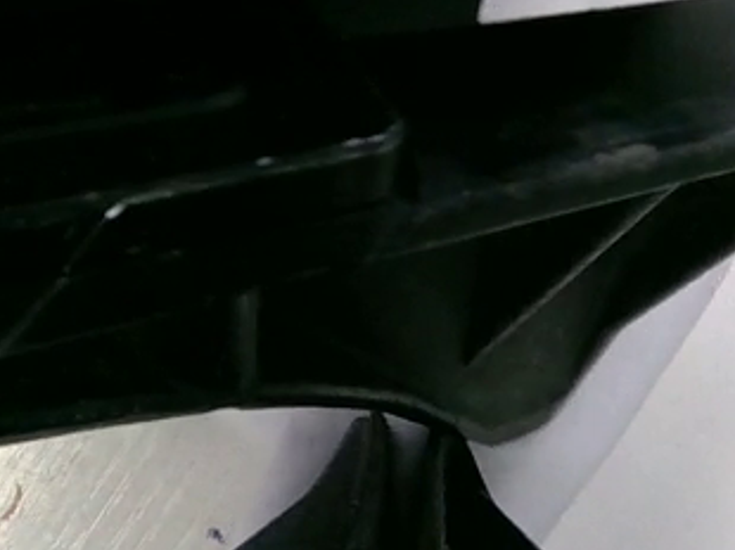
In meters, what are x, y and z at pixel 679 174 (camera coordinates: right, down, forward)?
(0.024, -0.008, 0.069)

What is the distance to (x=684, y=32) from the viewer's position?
0.081 m

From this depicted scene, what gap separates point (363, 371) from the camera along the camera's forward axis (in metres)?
0.096

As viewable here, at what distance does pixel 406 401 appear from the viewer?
106 mm

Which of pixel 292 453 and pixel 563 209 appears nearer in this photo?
pixel 563 209

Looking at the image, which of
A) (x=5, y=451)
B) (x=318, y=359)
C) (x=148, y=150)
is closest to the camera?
(x=148, y=150)

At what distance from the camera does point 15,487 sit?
16.4 cm

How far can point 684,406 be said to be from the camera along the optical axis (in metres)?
0.187

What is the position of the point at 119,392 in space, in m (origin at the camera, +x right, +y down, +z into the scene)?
(-0.017, 0.008, 0.066)

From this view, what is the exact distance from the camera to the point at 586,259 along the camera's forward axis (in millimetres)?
90

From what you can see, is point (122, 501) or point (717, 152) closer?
point (717, 152)

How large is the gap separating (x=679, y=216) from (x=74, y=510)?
4.61 inches

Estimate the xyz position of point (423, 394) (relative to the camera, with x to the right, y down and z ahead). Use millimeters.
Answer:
(7, 14, 109)

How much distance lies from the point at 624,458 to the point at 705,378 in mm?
24

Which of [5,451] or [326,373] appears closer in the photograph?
[326,373]

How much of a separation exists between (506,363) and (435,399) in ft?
0.037

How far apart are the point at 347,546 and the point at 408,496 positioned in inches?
0.79

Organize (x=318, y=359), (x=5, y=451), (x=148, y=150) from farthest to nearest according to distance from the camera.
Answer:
(x=5, y=451) → (x=318, y=359) → (x=148, y=150)

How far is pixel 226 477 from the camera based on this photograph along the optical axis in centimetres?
17.0

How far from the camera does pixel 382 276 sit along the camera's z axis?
0.093m

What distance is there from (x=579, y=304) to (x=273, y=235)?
0.222ft

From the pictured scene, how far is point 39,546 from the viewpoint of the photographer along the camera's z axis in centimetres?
16.5
